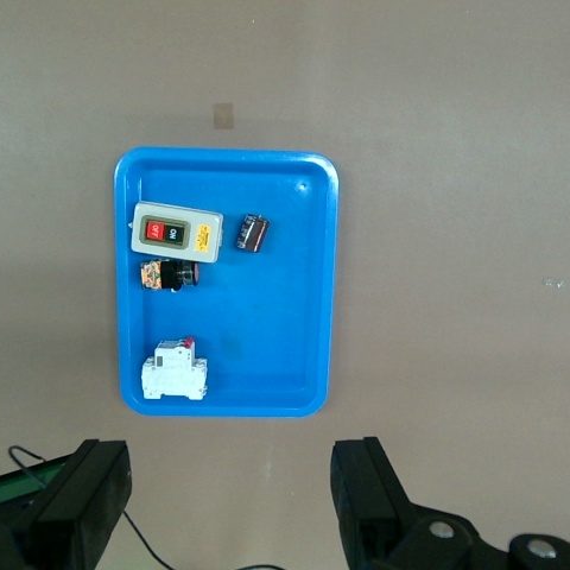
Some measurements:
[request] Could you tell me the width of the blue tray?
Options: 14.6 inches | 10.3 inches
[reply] 10.3 inches
